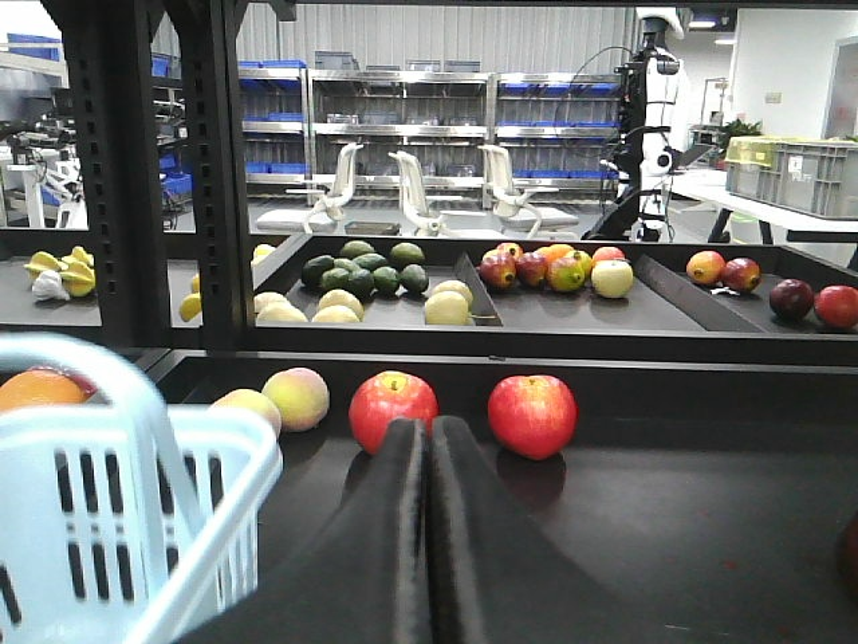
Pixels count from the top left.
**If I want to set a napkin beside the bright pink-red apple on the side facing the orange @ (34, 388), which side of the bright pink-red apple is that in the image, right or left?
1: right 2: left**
2: left

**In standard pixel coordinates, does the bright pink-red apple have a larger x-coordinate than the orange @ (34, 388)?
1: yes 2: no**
1: yes

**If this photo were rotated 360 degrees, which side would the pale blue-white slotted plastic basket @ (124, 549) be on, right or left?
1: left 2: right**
1: left

